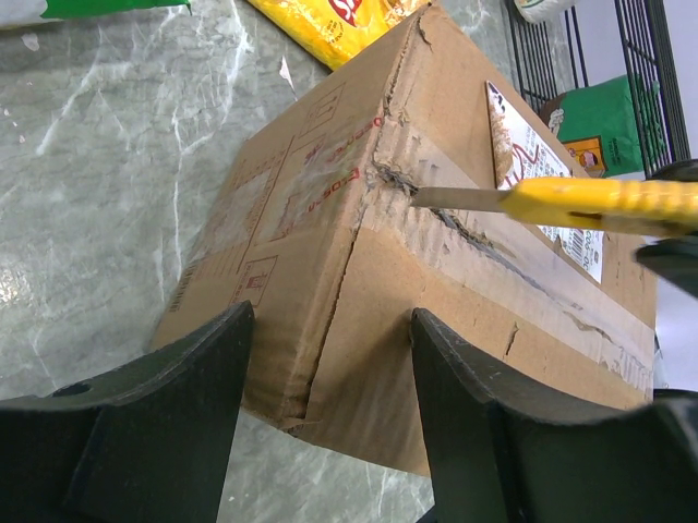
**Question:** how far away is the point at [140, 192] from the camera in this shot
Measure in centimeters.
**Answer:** 27.9 centimeters

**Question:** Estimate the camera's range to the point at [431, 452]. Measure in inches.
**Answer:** 4.5 inches

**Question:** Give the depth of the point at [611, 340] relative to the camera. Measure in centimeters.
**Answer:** 24.0 centimeters

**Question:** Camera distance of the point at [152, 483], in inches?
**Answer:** 3.0 inches

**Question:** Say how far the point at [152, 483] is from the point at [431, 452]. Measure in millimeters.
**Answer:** 70 millimeters

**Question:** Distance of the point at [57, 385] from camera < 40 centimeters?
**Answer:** yes

